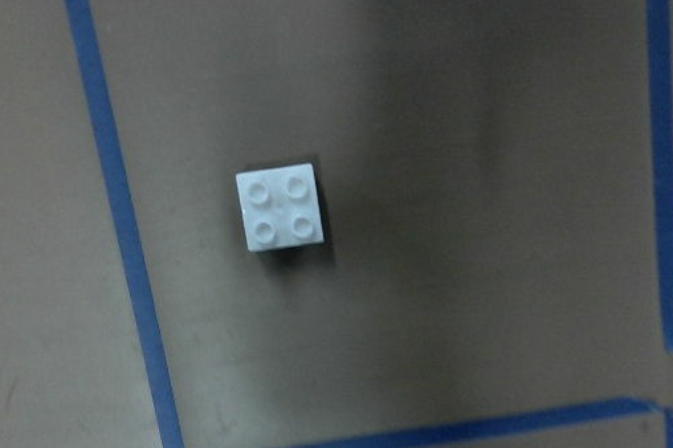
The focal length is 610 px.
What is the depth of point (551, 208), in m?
0.269
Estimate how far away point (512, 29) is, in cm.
25.5
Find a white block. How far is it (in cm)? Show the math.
Pixel: (280, 207)
Endpoints: (273, 168), (286, 247)
Apparent size = √((286 - 273)² + (247 - 168)²) = 80 px
Real size ≈ 3.4 cm
Distance from the camera = focal length · real size / apparent size = 610 · 3.4 / 80 = 25.9 cm
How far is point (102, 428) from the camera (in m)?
0.288
